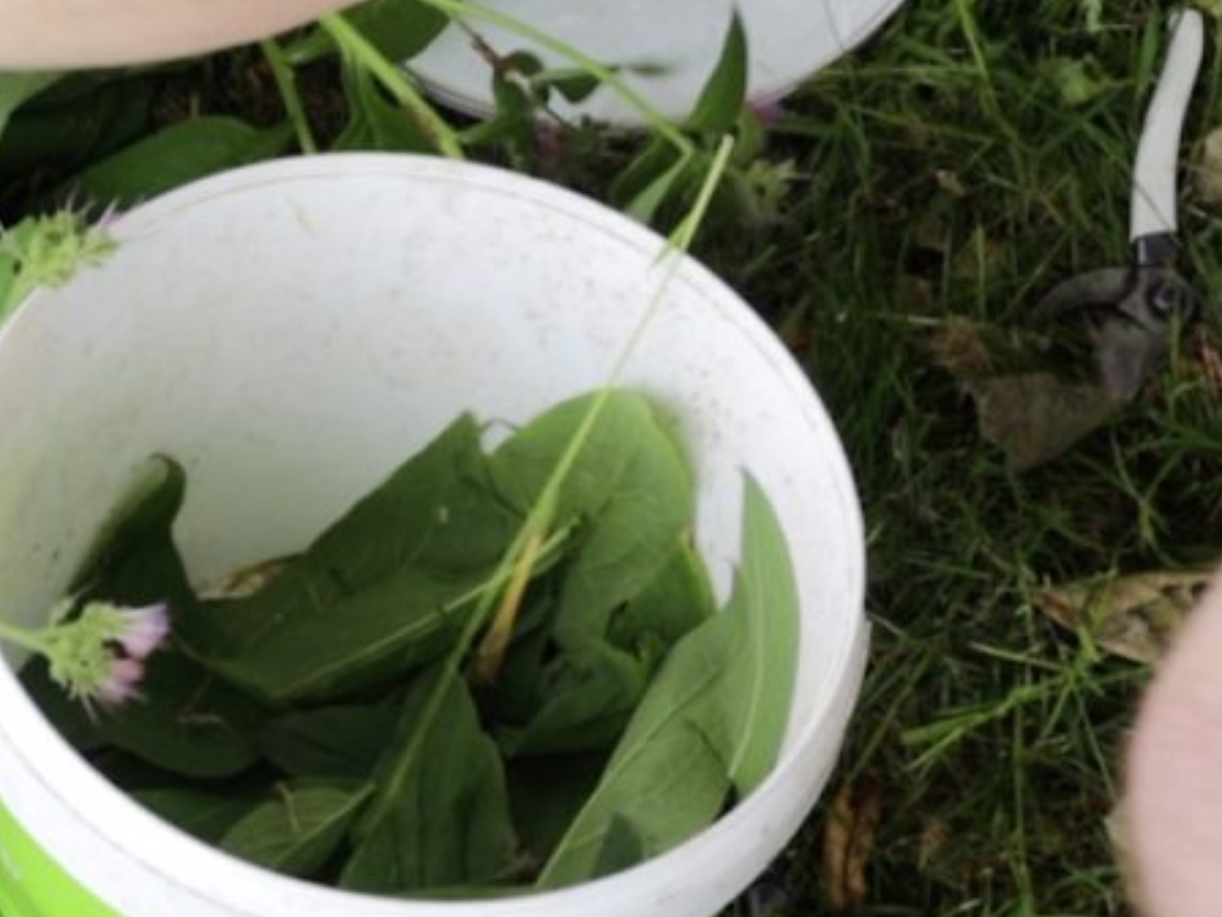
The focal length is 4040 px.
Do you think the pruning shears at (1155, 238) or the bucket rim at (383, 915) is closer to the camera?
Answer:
bucket rim
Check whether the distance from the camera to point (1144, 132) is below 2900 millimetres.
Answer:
yes
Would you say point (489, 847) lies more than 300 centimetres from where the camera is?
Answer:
no
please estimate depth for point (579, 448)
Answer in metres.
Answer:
1.410
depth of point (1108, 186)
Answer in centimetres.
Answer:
162.2
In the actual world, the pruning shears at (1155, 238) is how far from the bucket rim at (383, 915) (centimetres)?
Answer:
54.9
